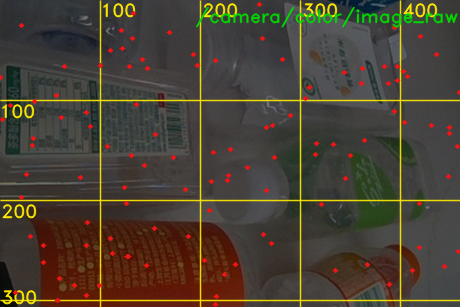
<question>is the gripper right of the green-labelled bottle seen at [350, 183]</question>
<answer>no</answer>
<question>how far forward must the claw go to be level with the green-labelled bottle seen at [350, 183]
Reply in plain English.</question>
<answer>The gripper's remaining advance to be level with the green-labelled bottle seen at [350, 183] is 15.6 centimetres.</answer>
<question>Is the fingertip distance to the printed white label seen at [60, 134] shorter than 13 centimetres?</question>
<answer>yes</answer>
